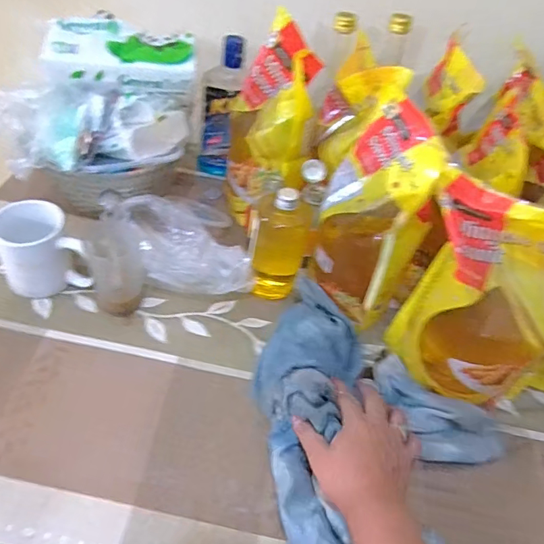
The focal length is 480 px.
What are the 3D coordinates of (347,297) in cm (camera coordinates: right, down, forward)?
(9.3, 3.2, 59.2)

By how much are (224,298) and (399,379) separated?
244 mm

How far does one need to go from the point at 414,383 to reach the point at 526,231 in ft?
0.70

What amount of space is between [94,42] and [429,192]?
0.47 metres

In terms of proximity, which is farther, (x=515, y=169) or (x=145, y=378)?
(x=145, y=378)

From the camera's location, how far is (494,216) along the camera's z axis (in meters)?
0.46

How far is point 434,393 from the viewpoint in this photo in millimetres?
548

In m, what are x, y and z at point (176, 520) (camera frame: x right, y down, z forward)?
(-0.090, 0.235, 0.443)

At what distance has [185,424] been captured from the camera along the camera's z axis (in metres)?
0.51

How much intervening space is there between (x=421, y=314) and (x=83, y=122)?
46.6cm

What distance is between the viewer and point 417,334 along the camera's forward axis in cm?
54.6

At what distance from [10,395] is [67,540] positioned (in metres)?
0.17

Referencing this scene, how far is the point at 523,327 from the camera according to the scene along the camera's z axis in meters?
0.48

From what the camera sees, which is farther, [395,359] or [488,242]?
[395,359]

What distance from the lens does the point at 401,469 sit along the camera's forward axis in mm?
457

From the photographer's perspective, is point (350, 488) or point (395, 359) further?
point (395, 359)

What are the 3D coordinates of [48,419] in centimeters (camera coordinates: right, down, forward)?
(-23.9, 15.7, 49.5)

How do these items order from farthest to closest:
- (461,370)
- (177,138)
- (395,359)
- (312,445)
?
(177,138) > (395,359) > (461,370) > (312,445)

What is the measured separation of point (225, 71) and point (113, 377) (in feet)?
1.53

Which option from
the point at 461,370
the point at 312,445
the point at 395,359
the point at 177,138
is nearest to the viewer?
the point at 312,445

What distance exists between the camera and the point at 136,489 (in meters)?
0.46

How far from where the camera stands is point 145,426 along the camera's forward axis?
507mm

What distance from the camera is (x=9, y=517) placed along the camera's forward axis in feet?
1.41
